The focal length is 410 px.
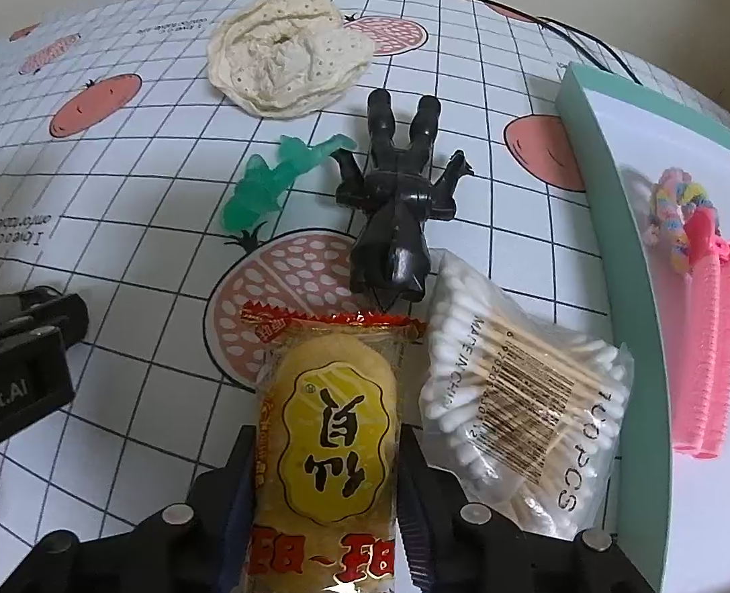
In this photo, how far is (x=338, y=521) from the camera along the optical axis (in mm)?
91

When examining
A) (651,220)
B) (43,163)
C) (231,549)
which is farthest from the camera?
(43,163)

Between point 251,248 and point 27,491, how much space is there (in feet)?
0.449

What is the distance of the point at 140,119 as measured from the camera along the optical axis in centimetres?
20.0

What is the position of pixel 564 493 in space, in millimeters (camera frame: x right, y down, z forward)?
(58, 53, 97)

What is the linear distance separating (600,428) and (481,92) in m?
0.195

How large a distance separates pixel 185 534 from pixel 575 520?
10.3 cm

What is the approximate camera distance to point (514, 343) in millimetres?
114

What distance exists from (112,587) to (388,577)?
66mm

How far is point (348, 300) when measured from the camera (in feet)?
0.493

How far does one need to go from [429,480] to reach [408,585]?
0.160ft

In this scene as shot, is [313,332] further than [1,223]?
No

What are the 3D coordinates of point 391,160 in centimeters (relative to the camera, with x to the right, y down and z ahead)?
(1.1, -5.4, 15.8)

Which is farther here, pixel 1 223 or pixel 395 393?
pixel 1 223

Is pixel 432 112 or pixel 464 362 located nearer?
pixel 464 362

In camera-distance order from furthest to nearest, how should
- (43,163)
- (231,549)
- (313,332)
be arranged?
(43,163), (313,332), (231,549)

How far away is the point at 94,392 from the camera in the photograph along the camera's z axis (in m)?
0.128

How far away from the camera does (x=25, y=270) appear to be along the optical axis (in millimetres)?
151

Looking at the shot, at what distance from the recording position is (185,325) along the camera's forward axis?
0.143m

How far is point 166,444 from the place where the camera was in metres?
0.122

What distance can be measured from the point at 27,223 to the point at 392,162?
19.1 cm

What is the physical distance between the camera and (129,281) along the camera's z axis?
150 mm

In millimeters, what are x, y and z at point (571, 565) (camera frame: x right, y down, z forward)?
(44, 53, 64)
